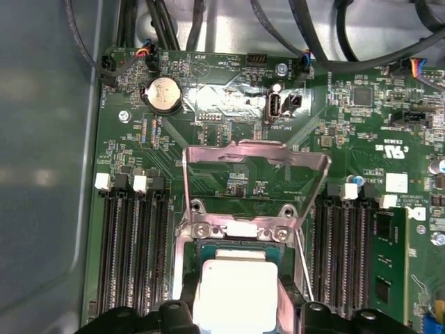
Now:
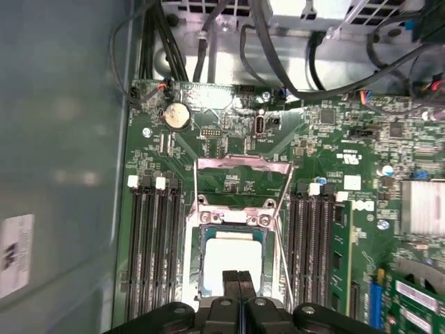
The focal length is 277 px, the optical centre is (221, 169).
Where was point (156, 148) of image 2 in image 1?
[136, 138]
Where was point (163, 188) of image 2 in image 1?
[143, 190]
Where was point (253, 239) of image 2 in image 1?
[266, 258]
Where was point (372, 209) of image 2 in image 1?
[423, 217]
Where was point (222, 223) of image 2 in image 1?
[224, 238]
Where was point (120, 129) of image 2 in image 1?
[88, 112]
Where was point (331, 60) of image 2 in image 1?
[363, 25]
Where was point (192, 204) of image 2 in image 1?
[184, 212]
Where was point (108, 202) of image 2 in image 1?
[67, 209]
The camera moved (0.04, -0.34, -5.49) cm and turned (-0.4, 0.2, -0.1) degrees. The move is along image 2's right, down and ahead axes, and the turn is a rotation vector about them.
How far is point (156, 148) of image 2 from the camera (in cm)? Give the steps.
Same point in image 1: (136, 138)
Lens distortion: small
Corrected for the turn = (136, 138) rotated by (0.4, -0.2, 0.1) degrees = (135, 136)
Shift in x = 135 - 156 = -21 px
Pixels from centre = 135 - 221 = -86 px
Depth = (focal length * move right - pixels from centre * move ahead) / shift = (277 * 0.04 - (-86) * (-5.49)) / (-21) = (11.08 - 472.14) / (-21) = -461.06 / (-21) = 22.0 cm
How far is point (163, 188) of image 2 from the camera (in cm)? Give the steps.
Same point in image 1: (143, 190)
Lens distortion: small
Corrected for the turn = (143, 190) rotated by (0.4, -0.2, 0.1) degrees = (142, 188)
Shift in x = 142 - 163 = -21 px
Pixels from centre = 142 - 221 = -79 px
Depth = (focal length * move right - pixels from centre * move ahead) / shift = (277 * 0.04 - (-79) * (-5.49)) / (-21) = (11.08 - 433.71) / (-21) = -422.63 / (-21) = 20.1 cm
